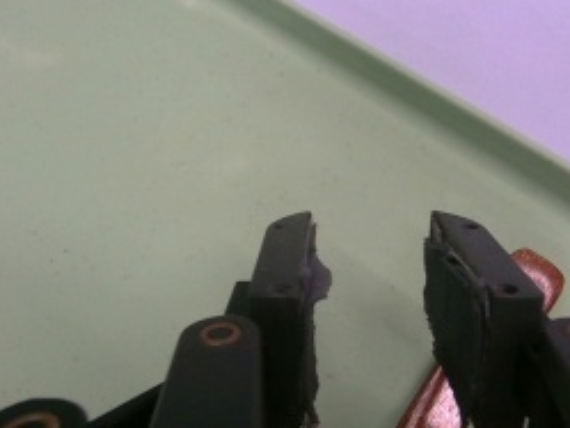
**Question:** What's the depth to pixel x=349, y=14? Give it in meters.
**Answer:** 0.174

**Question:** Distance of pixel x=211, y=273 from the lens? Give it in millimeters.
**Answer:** 142

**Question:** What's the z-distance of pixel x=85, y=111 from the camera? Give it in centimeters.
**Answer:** 17.0

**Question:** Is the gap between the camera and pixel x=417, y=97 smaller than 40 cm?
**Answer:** yes

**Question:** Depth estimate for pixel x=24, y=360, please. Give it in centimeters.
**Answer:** 14.1

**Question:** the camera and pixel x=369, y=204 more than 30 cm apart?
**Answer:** no

